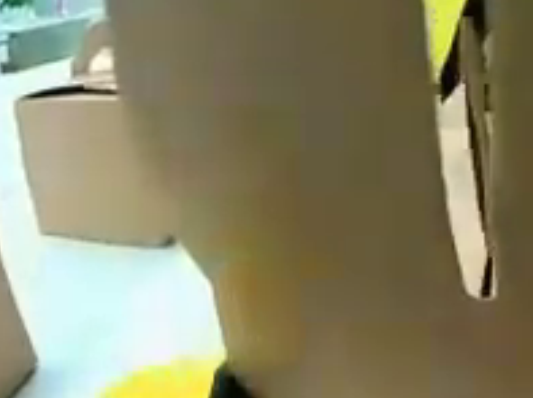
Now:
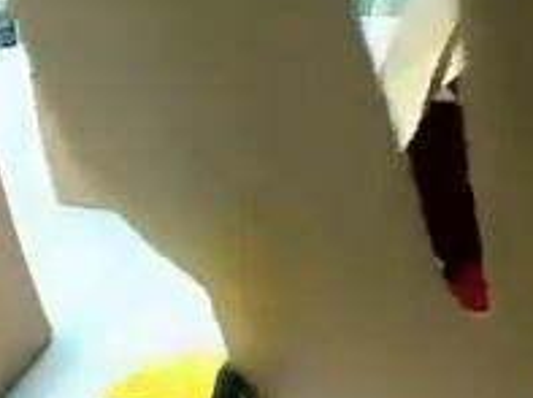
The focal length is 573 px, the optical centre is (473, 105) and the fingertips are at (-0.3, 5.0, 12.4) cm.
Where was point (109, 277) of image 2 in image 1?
[94, 308]
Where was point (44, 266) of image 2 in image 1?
[28, 294]
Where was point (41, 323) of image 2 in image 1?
[27, 351]
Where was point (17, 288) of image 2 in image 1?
[2, 313]
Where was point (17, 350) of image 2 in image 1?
[1, 378]
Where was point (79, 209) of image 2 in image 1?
[62, 239]
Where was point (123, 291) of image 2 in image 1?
[108, 322]
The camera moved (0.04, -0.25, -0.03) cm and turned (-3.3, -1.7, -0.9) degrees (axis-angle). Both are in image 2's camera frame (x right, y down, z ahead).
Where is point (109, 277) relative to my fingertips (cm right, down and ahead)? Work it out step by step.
Same point in image 1: (94, 308)
Lens distortion: too large to triangulate
Depth ≈ 21.4 cm
Right of the camera ≈ -16.6 cm
Down from the camera ≈ 7.8 cm
Offset = (right, down, depth) - fingertips = (-16.6, 7.8, 21.4) - (-0.3, 5.0, 12.4) = (-16.3, 2.8, 9.0) cm
Between the fingers? no
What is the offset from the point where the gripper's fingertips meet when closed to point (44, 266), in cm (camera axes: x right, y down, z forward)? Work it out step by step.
Same point in image 1: (28, 294)
Lens distortion: too large to triangulate
Depth ≈ 21.2 cm
Right of the camera ≈ -20.9 cm
Down from the camera ≈ 7.8 cm
Offset = (right, down, depth) - fingertips = (-20.9, 7.8, 21.2) - (-0.3, 5.0, 12.4) = (-20.6, 2.8, 8.8) cm
Between the fingers? no
